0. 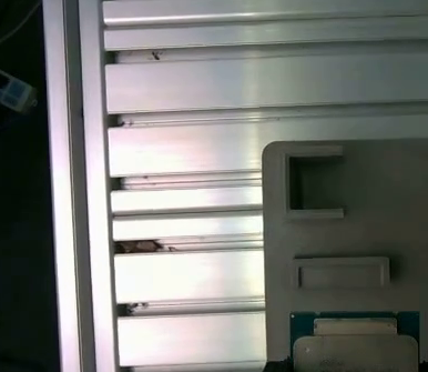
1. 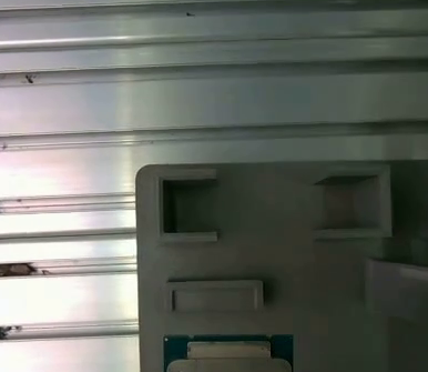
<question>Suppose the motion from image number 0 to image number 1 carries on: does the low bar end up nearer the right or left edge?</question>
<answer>Left</answer>
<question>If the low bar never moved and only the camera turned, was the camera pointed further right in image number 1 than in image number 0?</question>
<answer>Yes</answer>
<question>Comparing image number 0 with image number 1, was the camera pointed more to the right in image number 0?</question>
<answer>No</answer>
